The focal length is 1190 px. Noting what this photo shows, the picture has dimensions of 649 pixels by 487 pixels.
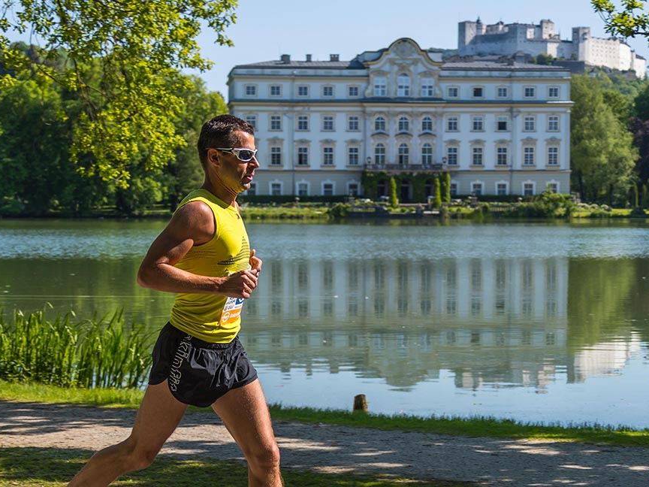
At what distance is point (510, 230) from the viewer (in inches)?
2124

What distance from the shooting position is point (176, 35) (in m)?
13.2

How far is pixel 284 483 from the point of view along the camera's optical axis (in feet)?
19.9

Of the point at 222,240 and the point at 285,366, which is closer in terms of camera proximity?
the point at 222,240

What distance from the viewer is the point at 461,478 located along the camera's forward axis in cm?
622

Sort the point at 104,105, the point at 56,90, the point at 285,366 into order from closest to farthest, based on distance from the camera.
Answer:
the point at 285,366
the point at 104,105
the point at 56,90

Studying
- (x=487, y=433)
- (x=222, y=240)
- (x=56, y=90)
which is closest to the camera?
(x=222, y=240)

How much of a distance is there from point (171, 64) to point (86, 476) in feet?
30.7

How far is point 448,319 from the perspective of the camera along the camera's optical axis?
18.3 meters

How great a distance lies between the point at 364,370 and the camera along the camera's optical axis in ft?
42.1

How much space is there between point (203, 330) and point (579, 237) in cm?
4376

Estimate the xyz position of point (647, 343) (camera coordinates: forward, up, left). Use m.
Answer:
(15.23, -1.28, -4.14)

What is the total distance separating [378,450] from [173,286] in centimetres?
299

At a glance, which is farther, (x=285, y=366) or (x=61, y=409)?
(x=285, y=366)

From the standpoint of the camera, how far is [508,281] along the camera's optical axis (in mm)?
25883

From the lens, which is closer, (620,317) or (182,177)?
(620,317)

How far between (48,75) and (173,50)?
1.54 m

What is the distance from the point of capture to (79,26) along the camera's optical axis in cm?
1314

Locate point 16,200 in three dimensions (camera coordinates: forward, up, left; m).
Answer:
(68.08, 2.49, 17.71)

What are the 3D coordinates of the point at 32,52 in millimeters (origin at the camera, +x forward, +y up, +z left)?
(13609, 2200, 3358)

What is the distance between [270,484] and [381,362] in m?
8.96

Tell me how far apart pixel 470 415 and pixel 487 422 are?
4.91 ft

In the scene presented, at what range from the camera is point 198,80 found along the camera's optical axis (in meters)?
72.7
